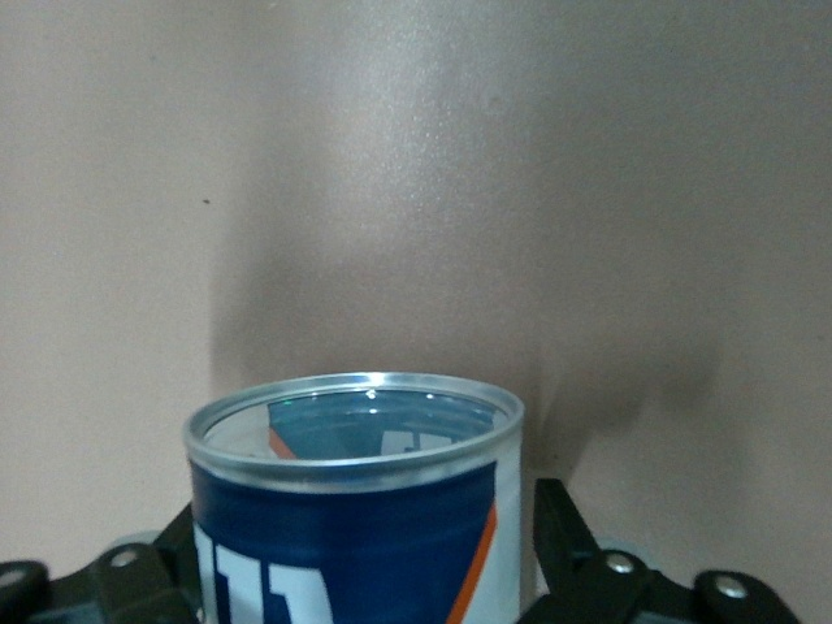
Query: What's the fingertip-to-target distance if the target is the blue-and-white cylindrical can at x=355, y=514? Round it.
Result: 0.08 m
